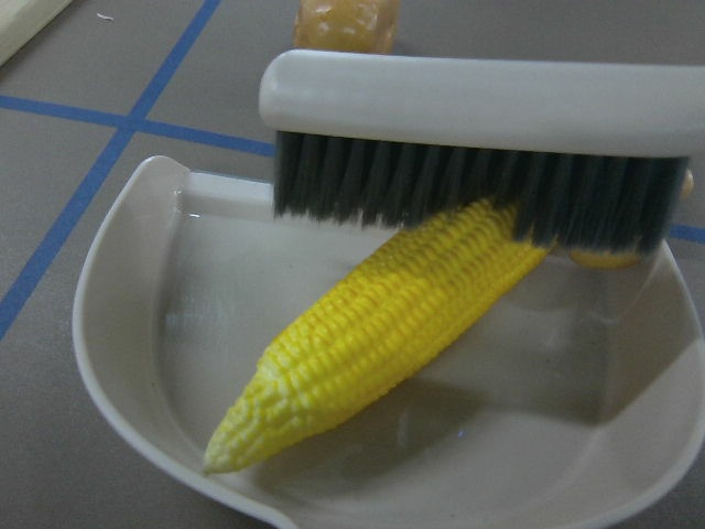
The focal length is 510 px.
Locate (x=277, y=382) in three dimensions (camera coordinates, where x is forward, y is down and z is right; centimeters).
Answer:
(17.0, 3.8, -2.5)

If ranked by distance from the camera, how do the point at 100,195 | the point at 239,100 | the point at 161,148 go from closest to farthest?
the point at 100,195
the point at 161,148
the point at 239,100

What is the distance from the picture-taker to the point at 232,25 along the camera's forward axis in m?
0.344

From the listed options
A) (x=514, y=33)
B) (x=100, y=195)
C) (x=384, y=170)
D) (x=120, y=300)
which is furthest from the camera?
(x=514, y=33)

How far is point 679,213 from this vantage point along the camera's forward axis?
0.904ft

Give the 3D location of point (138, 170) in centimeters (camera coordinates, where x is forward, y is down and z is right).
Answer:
(24.5, -4.7, -10.3)

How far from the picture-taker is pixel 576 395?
21.2 cm

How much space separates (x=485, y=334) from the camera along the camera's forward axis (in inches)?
8.88

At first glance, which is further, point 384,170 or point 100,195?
point 100,195

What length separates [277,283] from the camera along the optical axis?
23.3 centimetres

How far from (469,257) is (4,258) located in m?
0.206

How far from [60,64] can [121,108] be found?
0.196 feet

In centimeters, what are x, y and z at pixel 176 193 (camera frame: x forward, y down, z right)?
(25.6, -3.7, -8.8)

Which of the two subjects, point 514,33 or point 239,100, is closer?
point 239,100

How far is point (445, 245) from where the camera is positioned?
18.9cm

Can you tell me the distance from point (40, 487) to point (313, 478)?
97 mm

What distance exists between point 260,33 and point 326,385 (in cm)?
26.5

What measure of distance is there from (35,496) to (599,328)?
0.234 metres

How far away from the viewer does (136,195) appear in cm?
23.6

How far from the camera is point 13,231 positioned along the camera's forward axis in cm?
24.1

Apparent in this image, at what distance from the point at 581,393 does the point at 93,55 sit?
33.2cm

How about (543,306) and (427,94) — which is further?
(543,306)

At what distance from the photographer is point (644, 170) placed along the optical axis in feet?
0.547
